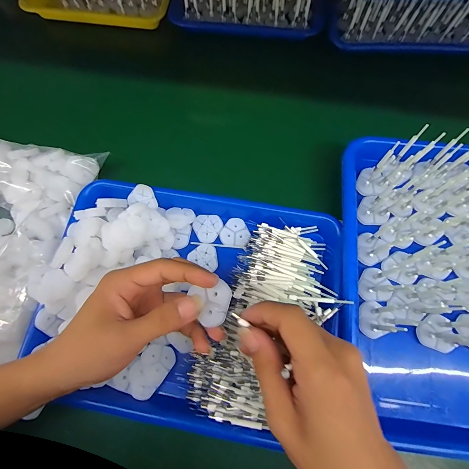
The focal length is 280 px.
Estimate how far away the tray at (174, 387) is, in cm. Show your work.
Opposite edges: (73, 207), (342, 267)
Physical size ≈ 30.5 cm
Size in pixels = √((342 − 73)² + (267 − 207)²) = 276 px
Depth = focal length × physical size / size in pixels = 280 × 30.5 / 276 = 30.9 cm
